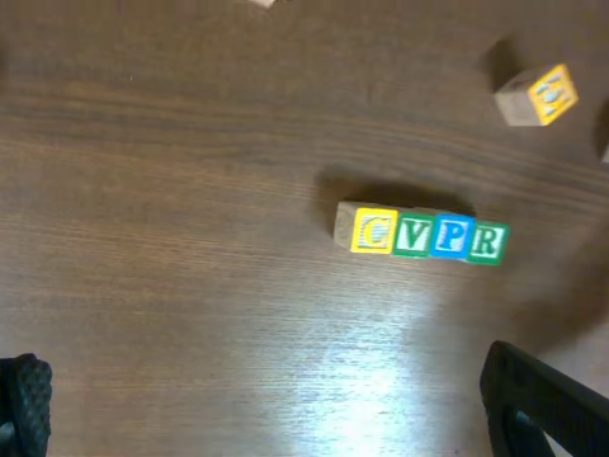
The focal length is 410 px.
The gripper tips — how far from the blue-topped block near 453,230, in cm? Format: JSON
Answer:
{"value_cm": 23.9}
